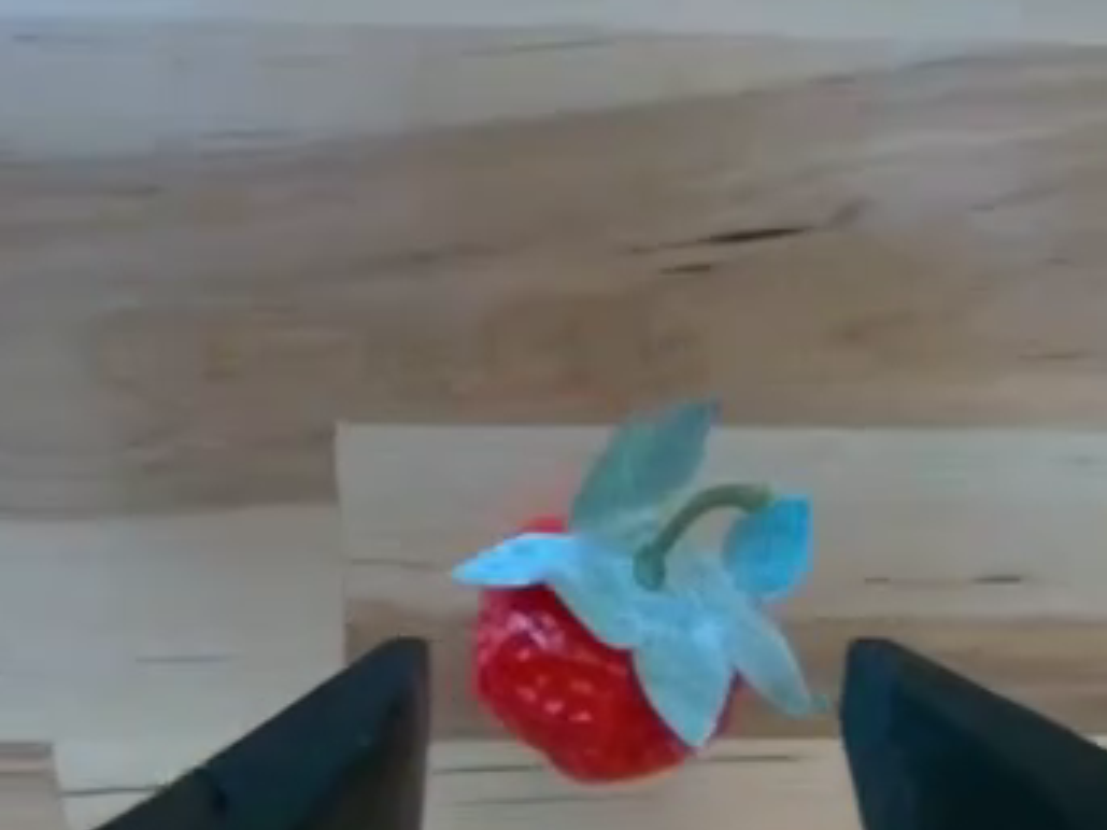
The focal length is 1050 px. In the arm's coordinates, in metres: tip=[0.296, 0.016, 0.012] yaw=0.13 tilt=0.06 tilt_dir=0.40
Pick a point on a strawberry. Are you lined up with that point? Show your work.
Strawberry: at (605, 637)
Where the gripper would land: (660, 692)
Offset right in the picture ~ -0.006 m
Offset up in the picture ~ 0.008 m
Picture right, in the arm's axes = (cos(yaw), sin(yaw)) = (cos(0.13), sin(0.13)) = (0.992, 0.130)
Picture up, in the arm's axes = (-sin(yaw), cos(yaw)) = (-0.130, 0.992)
Move = offset right * picture right + offset up * picture up = -0.006 * (0.992, 0.130) + 0.008 * (-0.130, 0.992) = (-0.007, 0.007) m
Target = tip + move = (0.296, 0.016) + (-0.007, 0.007) = (0.289, 0.023) m
Length of the move = sqrt((-0.007)**2 + 0.007**2) = 0.010 m
Lined up (within 0.02 m)? 0.010 < 0.02, so yes
